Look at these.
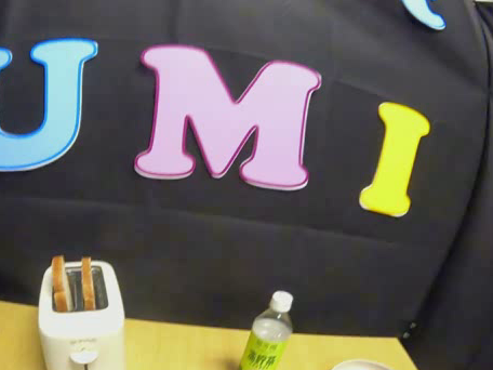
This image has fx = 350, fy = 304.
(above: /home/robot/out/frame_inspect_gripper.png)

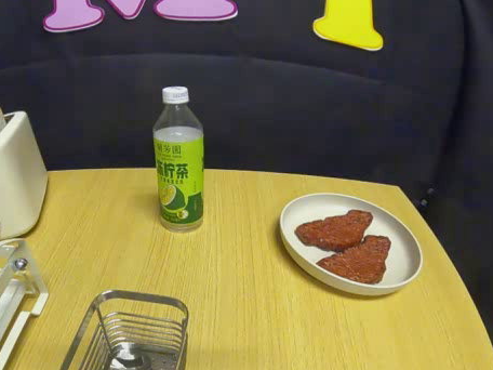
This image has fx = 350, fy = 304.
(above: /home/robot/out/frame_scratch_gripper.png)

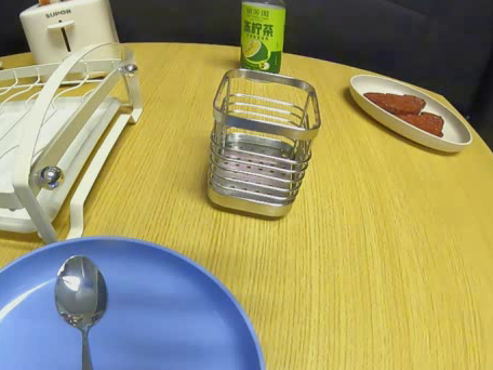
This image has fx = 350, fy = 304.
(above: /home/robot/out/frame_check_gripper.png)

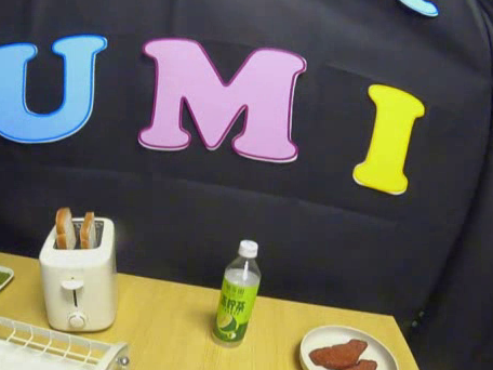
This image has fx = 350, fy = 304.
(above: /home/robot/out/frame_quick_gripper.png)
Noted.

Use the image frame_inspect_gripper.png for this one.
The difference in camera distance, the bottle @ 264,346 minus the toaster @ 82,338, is 98 mm.
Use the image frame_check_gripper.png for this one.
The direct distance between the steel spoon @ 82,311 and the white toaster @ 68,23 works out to 436 mm.
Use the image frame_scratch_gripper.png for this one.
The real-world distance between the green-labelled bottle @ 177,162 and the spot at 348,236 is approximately 247 mm.
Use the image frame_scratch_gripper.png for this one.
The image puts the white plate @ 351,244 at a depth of 454 mm.
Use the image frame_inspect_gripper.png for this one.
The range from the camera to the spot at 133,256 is 709 mm.
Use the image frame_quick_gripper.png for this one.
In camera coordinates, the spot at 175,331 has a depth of 579 mm.
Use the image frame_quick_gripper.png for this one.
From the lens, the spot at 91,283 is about 503 mm away.
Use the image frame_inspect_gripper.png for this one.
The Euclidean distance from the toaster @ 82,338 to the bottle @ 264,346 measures 264 mm.
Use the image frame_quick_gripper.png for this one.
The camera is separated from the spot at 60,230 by 555 mm.
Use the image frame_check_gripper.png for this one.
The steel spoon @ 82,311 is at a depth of 187 mm.
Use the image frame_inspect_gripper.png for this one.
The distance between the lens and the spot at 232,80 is 692 mm.
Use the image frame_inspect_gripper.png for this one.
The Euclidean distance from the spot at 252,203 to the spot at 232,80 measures 293 mm.
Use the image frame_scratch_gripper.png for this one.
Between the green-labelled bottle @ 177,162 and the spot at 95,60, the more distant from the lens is the spot at 95,60.
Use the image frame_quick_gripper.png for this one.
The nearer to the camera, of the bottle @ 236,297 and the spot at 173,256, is the bottle @ 236,297.
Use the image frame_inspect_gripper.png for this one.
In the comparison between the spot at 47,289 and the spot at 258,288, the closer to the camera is the spot at 47,289.
